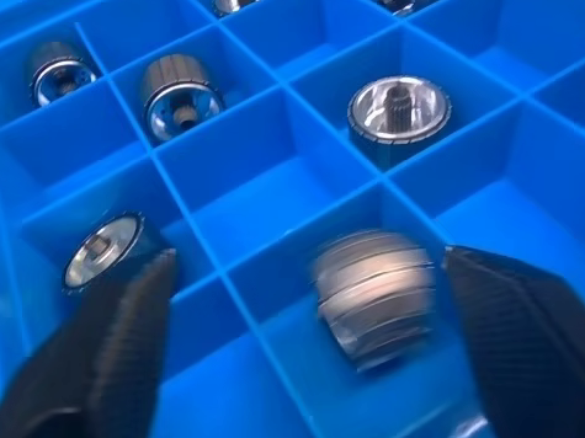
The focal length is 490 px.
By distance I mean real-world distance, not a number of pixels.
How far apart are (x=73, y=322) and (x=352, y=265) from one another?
0.266 feet

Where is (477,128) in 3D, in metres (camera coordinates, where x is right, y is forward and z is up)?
(0.057, 0.152, 0.028)

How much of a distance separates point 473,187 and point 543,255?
3.1 cm

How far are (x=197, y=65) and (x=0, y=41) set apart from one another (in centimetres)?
9.5

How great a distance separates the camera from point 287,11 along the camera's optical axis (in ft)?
0.716

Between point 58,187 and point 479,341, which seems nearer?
point 479,341

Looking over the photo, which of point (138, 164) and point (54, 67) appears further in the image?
point (54, 67)

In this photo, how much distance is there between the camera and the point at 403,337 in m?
0.129

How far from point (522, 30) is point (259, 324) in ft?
0.515

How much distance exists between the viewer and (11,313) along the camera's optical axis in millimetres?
116

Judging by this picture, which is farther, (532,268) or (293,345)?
(293,345)

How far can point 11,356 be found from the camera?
106 mm

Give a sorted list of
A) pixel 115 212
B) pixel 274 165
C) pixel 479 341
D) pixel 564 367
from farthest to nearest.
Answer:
pixel 274 165 → pixel 115 212 → pixel 479 341 → pixel 564 367

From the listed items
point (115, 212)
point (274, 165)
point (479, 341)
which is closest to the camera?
point (479, 341)

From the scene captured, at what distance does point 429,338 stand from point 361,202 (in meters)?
0.044

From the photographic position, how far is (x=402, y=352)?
13.6 centimetres

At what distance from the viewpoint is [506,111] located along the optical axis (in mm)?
153

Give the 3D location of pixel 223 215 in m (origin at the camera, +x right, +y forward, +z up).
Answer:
(-0.027, 0.185, 0.001)

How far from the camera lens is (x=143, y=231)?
0.512ft

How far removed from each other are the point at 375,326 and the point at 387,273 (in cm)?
1.4

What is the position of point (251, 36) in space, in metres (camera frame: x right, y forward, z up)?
(-0.018, 0.217, 0.083)

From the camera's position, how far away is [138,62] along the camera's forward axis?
0.199 meters

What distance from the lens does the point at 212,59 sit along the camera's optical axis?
0.697ft
